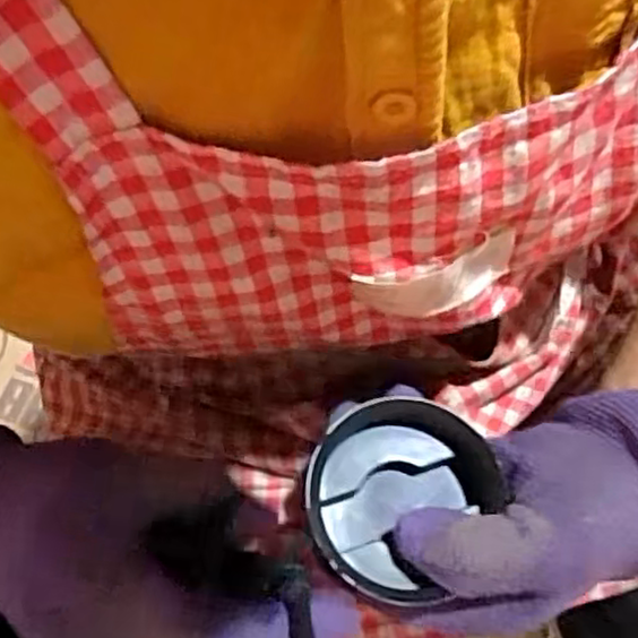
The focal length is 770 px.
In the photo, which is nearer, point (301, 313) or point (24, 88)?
point (24, 88)

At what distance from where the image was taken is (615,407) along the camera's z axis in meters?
0.309

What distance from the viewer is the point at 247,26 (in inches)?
7.92

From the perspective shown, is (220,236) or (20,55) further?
(220,236)

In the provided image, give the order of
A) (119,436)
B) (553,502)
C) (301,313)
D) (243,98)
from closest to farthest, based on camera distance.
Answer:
(243,98) < (553,502) < (301,313) < (119,436)

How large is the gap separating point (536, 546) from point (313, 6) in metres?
0.191

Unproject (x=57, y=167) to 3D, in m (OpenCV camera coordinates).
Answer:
(-0.077, -0.044, 0.222)

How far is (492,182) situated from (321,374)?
195 millimetres

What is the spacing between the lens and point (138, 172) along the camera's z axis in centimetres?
23.6

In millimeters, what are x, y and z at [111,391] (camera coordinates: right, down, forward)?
(-120, 42, 443)

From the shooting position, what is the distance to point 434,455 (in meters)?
0.320

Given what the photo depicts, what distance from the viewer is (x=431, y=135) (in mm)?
232

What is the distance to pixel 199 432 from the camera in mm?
416

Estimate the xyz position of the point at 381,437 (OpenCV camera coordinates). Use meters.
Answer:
(0.025, 0.047, 0.312)

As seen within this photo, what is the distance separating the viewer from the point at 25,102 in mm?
206

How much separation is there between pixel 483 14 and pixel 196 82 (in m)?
0.085

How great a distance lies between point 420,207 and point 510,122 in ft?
0.124

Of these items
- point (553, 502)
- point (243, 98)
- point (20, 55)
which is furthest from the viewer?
point (553, 502)

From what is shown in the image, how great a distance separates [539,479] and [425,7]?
0.179 metres

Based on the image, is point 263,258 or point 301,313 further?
point 301,313

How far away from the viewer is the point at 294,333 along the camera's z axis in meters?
0.319

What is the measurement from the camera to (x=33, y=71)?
201mm

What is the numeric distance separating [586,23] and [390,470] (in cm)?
18.3
